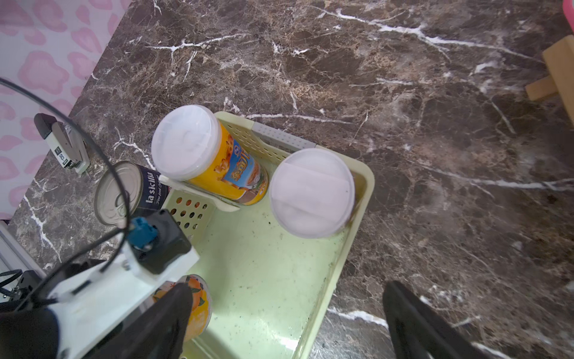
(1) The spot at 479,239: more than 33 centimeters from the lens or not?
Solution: No
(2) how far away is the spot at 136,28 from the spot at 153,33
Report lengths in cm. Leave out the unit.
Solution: 7.6
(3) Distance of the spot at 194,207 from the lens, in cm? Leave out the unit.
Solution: 28.2
